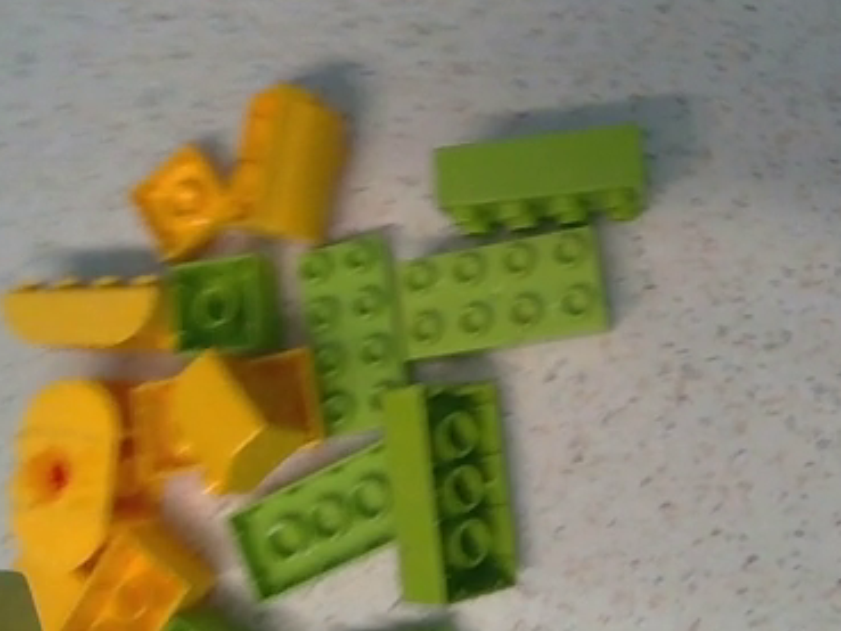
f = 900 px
If this photo were rotated a quarter turn counterclockwise, would the orange lego at x=183, y=201 end up below or above the green brick at x=564, y=178?
[A] above [B] below
Answer:
[B]
Gripper shoves the orange lego at x=183, y=201 sideways, camera view: which way does it go, right or left?
[A] left [B] right
Answer:
[A]
